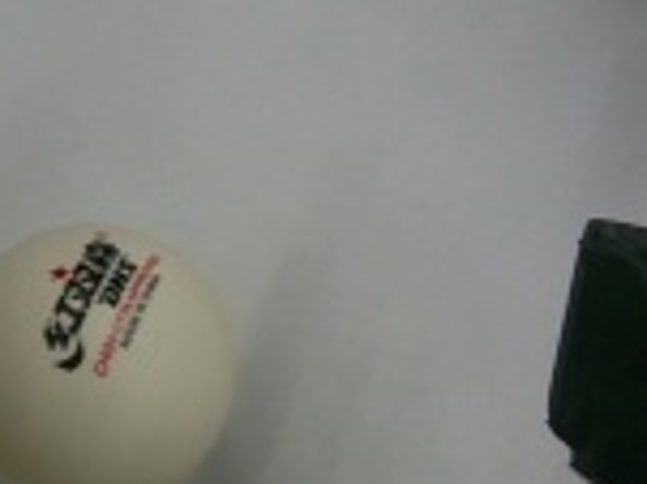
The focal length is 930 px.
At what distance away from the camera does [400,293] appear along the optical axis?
6.82 inches

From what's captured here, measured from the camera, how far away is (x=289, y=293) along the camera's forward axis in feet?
0.547

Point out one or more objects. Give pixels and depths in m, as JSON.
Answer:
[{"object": "white ball", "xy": [96, 366], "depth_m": 0.111}]

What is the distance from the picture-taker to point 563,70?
0.211 m

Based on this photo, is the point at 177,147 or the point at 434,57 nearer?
the point at 177,147

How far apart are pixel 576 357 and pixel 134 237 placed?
0.056 metres

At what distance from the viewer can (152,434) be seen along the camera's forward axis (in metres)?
0.117

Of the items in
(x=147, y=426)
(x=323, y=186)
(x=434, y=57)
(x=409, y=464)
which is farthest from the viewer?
(x=434, y=57)

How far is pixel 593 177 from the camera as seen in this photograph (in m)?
0.199

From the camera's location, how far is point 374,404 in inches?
6.36

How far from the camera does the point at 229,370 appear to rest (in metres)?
0.128

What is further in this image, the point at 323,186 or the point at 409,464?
the point at 323,186

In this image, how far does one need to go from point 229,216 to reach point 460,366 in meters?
0.048

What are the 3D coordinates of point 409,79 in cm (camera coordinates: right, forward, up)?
(1.6, 19.8, 3.3)

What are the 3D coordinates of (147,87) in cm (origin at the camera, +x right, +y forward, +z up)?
(-3.4, 17.9, 3.0)

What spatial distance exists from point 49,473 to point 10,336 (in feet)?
0.061

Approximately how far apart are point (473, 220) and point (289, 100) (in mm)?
42

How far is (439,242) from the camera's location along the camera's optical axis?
18.1 centimetres
